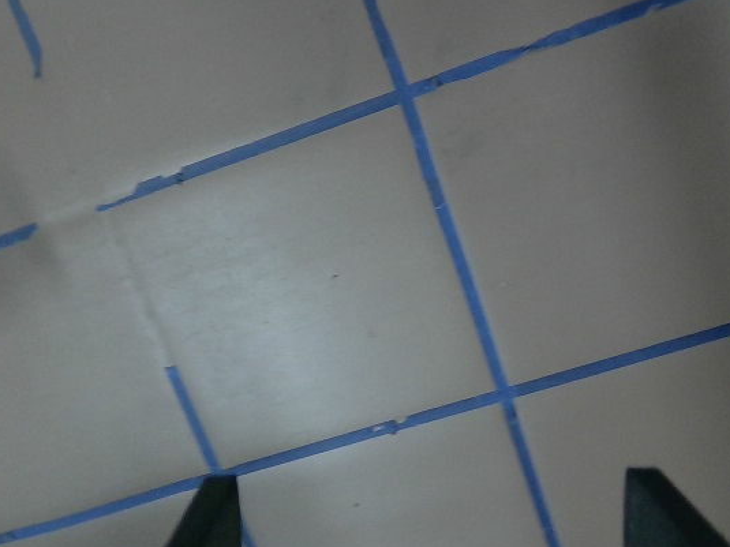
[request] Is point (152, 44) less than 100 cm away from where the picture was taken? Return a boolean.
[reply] True
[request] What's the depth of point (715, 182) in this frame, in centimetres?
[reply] Approximately 44 cm.
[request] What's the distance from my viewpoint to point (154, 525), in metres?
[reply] Approximately 0.55 m.
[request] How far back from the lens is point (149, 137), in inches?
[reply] Approximately 18 in.
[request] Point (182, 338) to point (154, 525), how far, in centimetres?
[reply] Approximately 17 cm.
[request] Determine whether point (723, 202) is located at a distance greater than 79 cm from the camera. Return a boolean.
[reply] False
